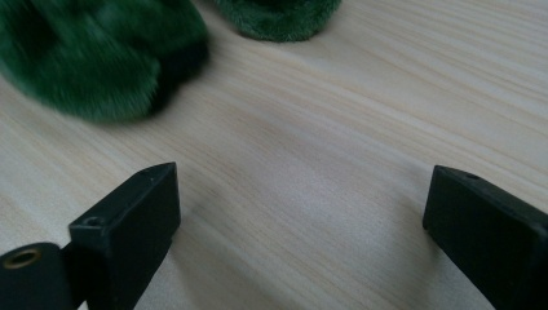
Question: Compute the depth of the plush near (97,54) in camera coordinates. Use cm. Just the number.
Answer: 10.9

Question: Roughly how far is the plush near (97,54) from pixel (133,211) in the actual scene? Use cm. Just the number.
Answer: 8.1

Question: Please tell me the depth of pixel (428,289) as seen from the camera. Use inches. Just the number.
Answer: 3.6

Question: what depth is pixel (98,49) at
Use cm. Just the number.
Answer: 10.9

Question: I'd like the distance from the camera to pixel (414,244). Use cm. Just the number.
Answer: 9.8

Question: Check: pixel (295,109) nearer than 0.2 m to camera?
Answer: Yes.

